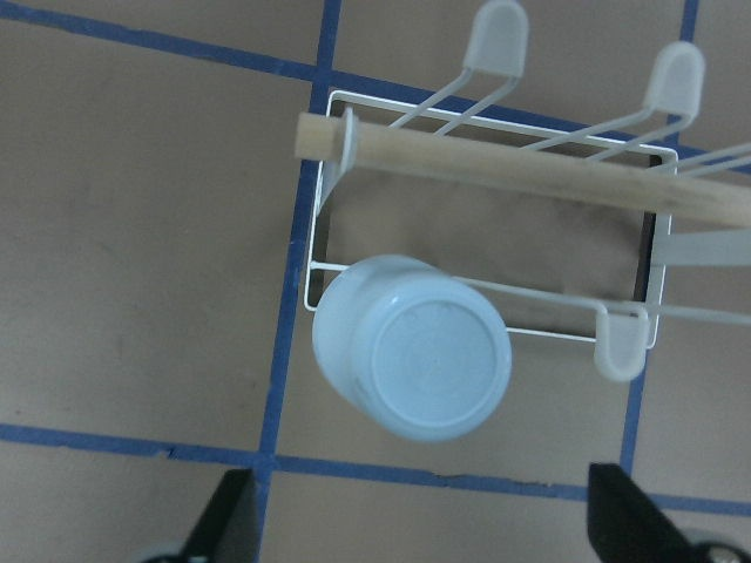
I want to know the distance between the gripper fingertips and the pale grey-blue plastic tumbler located at (414, 347). Use cm. Format: JSON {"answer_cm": 4.5}
